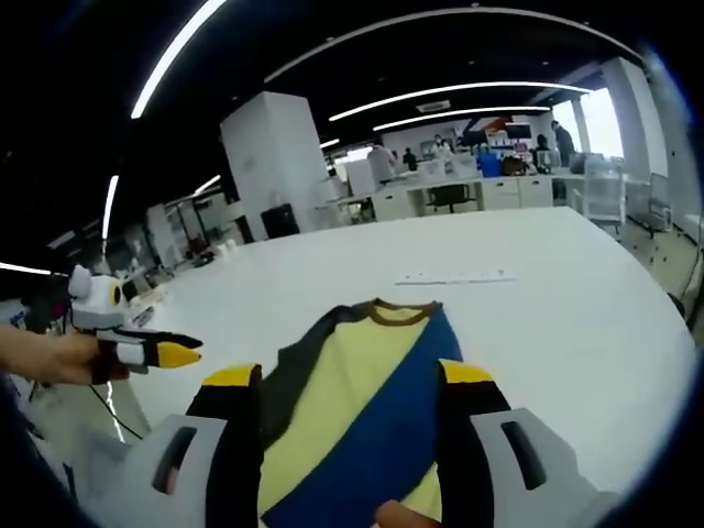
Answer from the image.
I'd like the distance from the camera to the strip at pixel column 457, row 276.
[A] 0.97 m [B] 0.25 m [C] 0.49 m
=> C
I'd like the distance from the camera to the point at column 407, row 237.
[A] 0.42 m [B] 0.83 m [C] 0.21 m
=> B
I'd like the distance from the camera to the point at column 321, row 241.
[A] 1.09 m [B] 0.64 m
=> A
I'd like the distance from the camera to the point at column 361, row 418.
[A] 0.24 m [B] 0.13 m [C] 0.43 m
=> A
I'd like the distance from the camera to the point at column 250, row 317.
[A] 0.33 m [B] 0.58 m
=> B
I'd like the distance from the camera to the point at column 518, row 380.
[A] 0.46 m [B] 0.05 m [C] 0.21 m [D] 0.10 m
=> C
